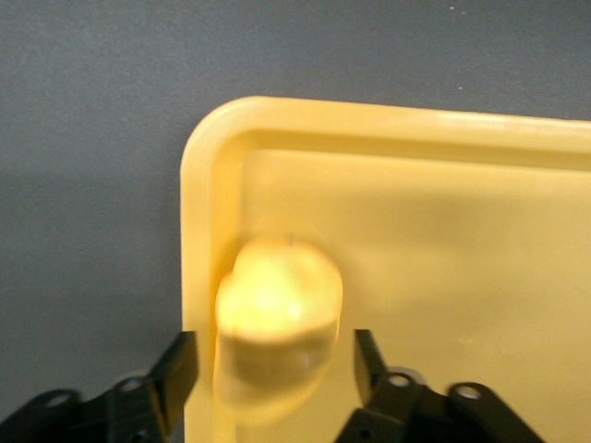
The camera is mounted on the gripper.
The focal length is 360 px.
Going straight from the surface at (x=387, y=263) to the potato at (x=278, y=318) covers 73 millimeters.
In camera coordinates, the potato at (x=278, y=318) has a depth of 160 millimeters.
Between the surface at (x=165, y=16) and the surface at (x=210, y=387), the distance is 192 millimeters.
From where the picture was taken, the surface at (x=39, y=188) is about 189 millimeters away.
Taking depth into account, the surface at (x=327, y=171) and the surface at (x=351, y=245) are 42 millimeters apart.
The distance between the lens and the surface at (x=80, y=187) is 190 millimeters.
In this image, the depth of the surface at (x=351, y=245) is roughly 196 millimeters.
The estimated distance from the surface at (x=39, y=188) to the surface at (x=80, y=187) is 22 millimeters.
